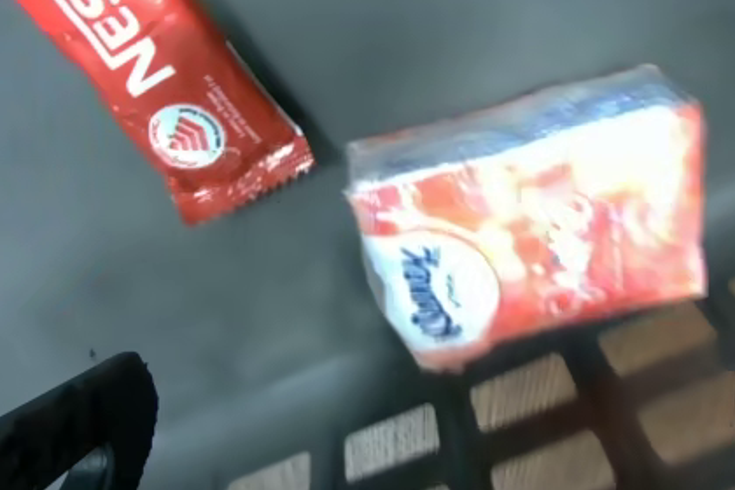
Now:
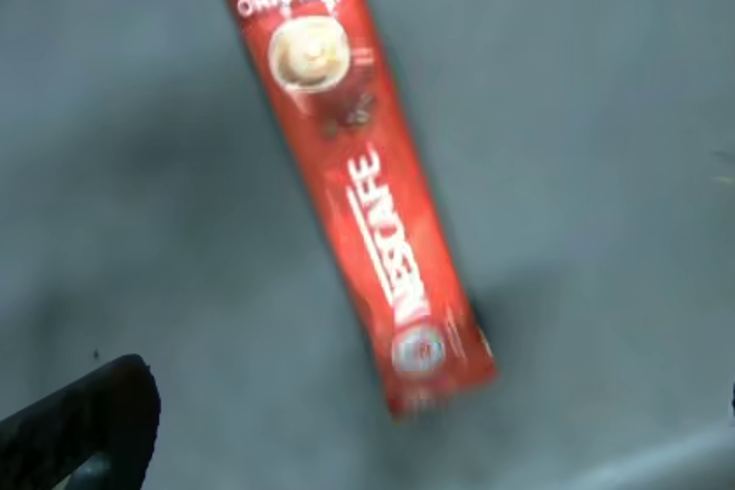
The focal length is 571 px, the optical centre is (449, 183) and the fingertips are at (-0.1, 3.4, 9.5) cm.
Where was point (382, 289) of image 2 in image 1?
[96, 52]
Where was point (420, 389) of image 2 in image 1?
[205, 187]
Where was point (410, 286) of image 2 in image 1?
[138, 41]
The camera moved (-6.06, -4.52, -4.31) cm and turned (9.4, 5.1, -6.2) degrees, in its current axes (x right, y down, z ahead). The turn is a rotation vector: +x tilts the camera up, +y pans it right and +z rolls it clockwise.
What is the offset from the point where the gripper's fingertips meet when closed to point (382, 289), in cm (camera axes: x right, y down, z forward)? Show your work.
In image 1: (96, 52)
Lens distortion: small
Corrected for the turn = (96, 52) rotated by (-9.4, -5.1, 6.2) degrees = (46, 102)
Shift in x = 46 - 382 = -336 px
Pixels from centre = 46 - 449 = -403 px
Depth = (focal length · move right - pixels from centre · move ahead) / shift = (571 · (-6.06) - (-403) · (-4.31)) / (-336) = (-3460.26 - 1736.93) / (-336) = -5197.19 / (-336) = 15.5 cm
Right of the camera = (x - centre x) · depth / focal length = (382 - 449) · 15.5 / 571 = -1.8 cm
Down from the camera = (y - centre y) · depth / focal length = (289 - 183) · 15.5 / 571 = 2.9 cm
From the fingertips = (right, down, depth) - fingertips = (-1.8, 2.9, 15.5) - (-0.1, 3.4, 9.5) = (-1.7, -0.5, 6.0) cm
Between the fingers? no
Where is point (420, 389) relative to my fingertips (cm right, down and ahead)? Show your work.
In image 1: (205, 187)
Lens distortion: small
Corrected for the turn = (205, 187) rotated by (-9.4, -5.1, 6.2) degrees = (135, 253)
Shift in x = 135 - 420 = -285 px
Pixels from centre = 135 - 449 = -314 px
Depth = (focal length · move right - pixels from centre · move ahead) / shift = (571 · (-6.06) - (-314) · (-4.31)) / (-285) = (-3460.26 - 1353.34) / (-285) = -4813.6 / (-285) = 16.9 cm
Right of the camera = (x - centre x) · depth / focal length = (420 - 449) · 16.9 / 571 = -0.9 cm
Down from the camera = (y - centre y) · depth / focal length = (389 - 183) · 16.9 / 571 = 6.1 cm
From the fingertips = (right, down, depth) - fingertips = (-0.9, 6.1, 16.9) - (-0.1, 3.4, 9.5) = (-0.8, 2.7, 7.4) cm
Between the fingers? no
